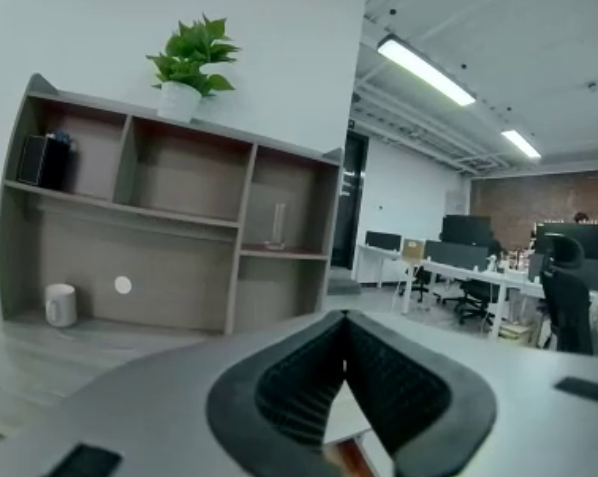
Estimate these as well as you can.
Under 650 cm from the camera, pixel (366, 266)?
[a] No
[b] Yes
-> b
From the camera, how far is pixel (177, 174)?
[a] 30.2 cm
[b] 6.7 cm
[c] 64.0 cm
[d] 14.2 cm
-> c
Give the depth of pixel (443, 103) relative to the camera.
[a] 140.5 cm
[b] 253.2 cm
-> b
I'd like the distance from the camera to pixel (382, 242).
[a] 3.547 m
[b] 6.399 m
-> a
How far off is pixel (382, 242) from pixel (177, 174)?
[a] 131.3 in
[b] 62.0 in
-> a
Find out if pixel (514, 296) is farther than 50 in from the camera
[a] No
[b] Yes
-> b
